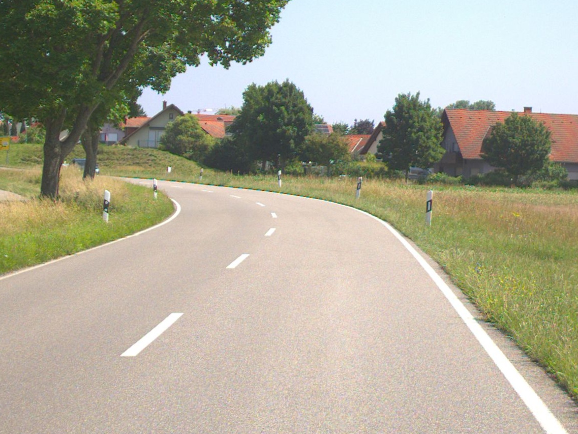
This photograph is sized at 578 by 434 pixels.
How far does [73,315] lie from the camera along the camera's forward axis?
17381mm

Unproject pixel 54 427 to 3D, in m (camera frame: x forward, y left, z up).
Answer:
(10.16, 1.36, -1.21)

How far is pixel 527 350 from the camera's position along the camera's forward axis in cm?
1427

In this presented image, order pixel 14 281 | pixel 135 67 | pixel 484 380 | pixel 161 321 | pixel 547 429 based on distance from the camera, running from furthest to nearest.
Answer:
pixel 135 67 > pixel 14 281 > pixel 161 321 > pixel 484 380 > pixel 547 429

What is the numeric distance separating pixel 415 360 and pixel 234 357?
4.64ft

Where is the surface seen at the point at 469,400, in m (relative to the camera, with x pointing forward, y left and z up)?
(11.26, -1.17, -1.18)

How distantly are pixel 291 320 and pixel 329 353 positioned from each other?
3006 mm

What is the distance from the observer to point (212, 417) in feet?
34.6

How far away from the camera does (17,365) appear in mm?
13362

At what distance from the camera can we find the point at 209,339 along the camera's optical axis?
15122mm

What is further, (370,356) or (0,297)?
(0,297)

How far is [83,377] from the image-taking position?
12461mm

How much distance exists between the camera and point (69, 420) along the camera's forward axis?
412 inches

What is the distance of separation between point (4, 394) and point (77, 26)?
33668 mm

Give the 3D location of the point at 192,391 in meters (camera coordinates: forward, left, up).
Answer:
(11.65, 0.64, -1.15)

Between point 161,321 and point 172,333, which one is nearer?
point 172,333

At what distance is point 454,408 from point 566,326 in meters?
3.00

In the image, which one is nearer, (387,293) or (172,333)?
(172,333)

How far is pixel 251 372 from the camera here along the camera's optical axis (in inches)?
504

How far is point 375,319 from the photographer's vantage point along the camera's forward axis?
1705cm

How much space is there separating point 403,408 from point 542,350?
3362mm

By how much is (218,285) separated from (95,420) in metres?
11.3

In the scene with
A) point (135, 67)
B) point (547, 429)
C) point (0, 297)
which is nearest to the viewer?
point (547, 429)
